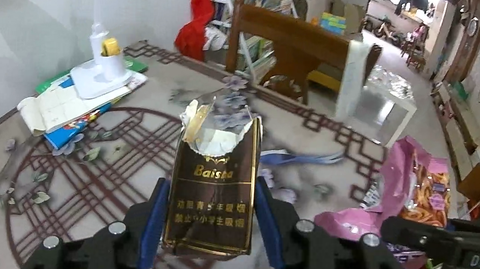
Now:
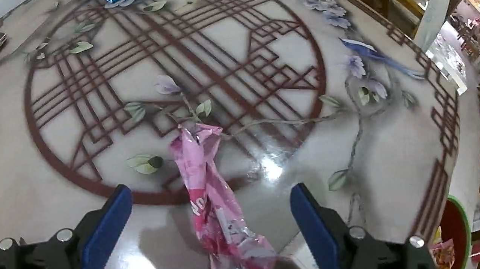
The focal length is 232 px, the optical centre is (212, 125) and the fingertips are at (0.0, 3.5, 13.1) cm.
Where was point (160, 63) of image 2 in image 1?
[101, 215]
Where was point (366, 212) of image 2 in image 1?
out of view
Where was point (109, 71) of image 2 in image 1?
[66, 223]
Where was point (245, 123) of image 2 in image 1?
[167, 259]
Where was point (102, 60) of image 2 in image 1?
[59, 212]
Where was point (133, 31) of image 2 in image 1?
[78, 184]
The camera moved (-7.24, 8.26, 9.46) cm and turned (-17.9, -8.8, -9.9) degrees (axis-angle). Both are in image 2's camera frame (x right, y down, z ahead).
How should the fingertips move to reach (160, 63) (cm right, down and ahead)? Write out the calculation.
Same point in image 1: (101, 215)
Lens distortion: too large to triangulate
Estimated depth: about 26.5 cm
Right of the camera: about -6.1 cm
Down from the camera: about -7.4 cm
From the fingertips = (right, down, depth) - fingertips = (-6.1, -7.4, 26.5) - (0.0, 3.5, 13.1) = (-6.1, -10.9, 13.4) cm
Between the fingers? no
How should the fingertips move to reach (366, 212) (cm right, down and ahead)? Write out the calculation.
Same point in image 1: out of view, so can't triangulate
Estimated depth: about 18.6 cm
Right of the camera: about 15.7 cm
Down from the camera: about 9.0 cm
From the fingertips = (right, down, depth) - fingertips = (15.7, 9.0, 18.6) - (0.0, 3.5, 13.1) = (15.7, 5.5, 5.5) cm
Between the fingers? no
